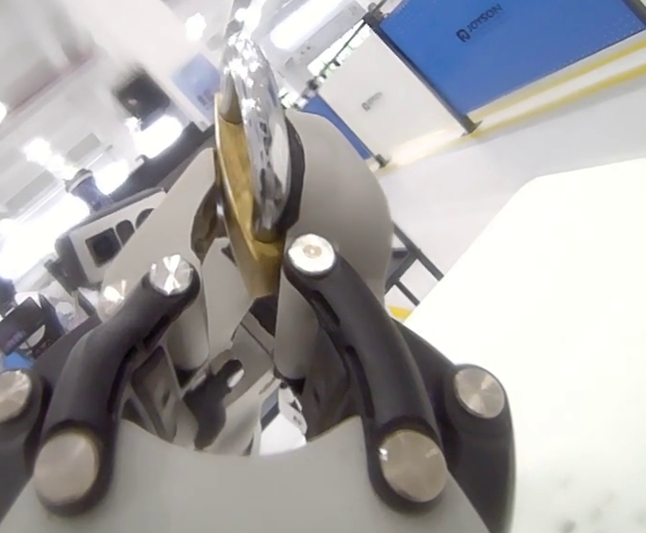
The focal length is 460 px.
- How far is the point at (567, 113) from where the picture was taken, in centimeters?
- ~244.7 centimeters
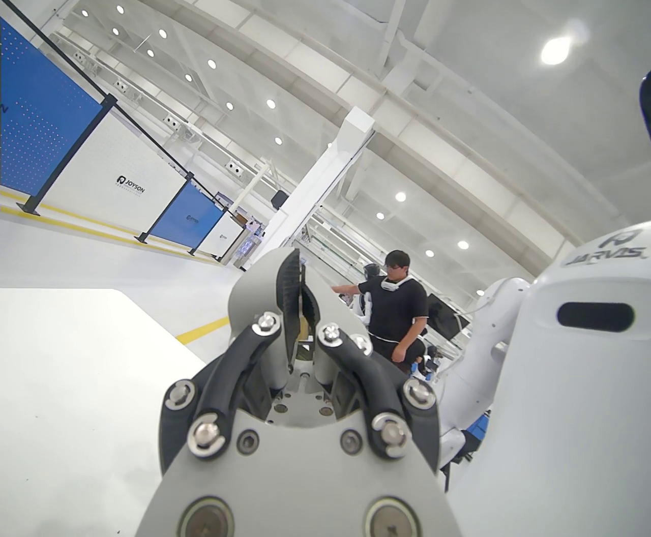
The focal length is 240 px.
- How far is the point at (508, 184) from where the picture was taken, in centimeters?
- ~565.7 centimeters
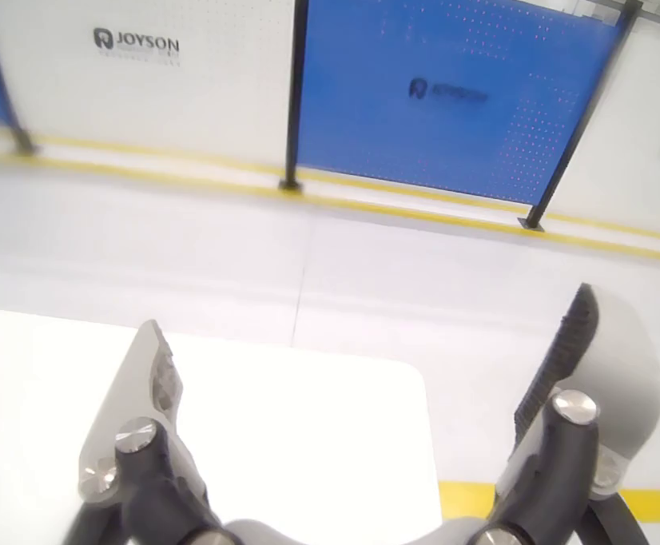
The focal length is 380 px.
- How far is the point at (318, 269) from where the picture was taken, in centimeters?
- ~166.9 centimeters
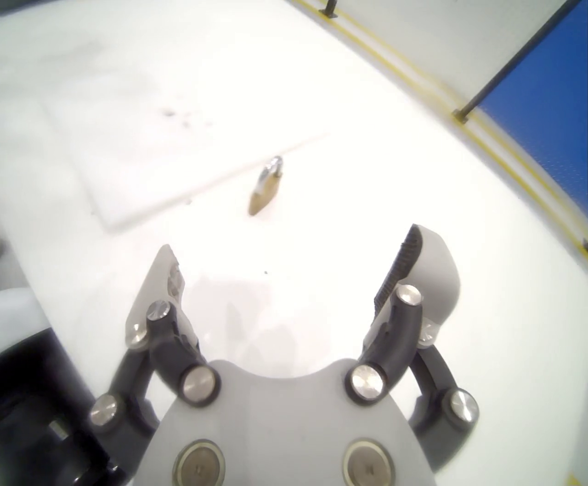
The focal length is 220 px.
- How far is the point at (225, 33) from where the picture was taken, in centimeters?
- ~36.5 centimeters
